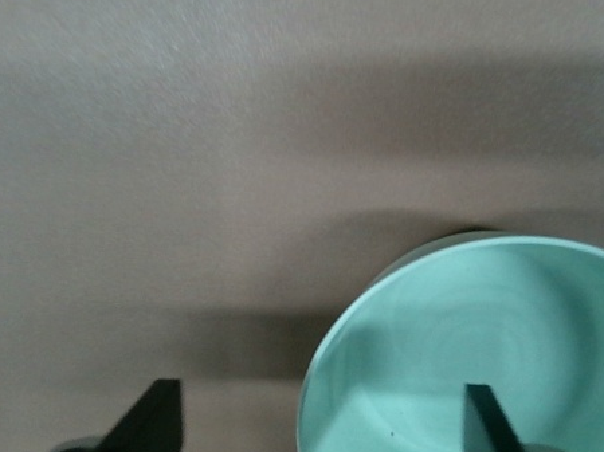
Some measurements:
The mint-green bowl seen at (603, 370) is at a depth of 0.183 m.
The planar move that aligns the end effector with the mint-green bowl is 0.098 m right and 0.007 m up.
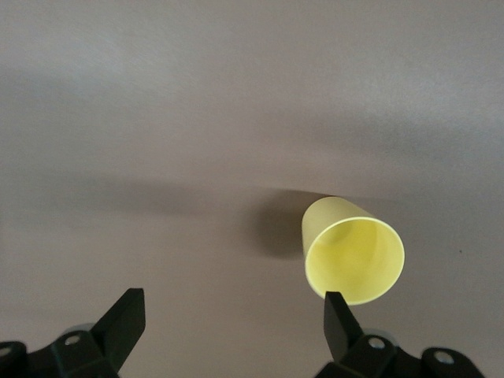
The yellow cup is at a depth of 0.287 m.
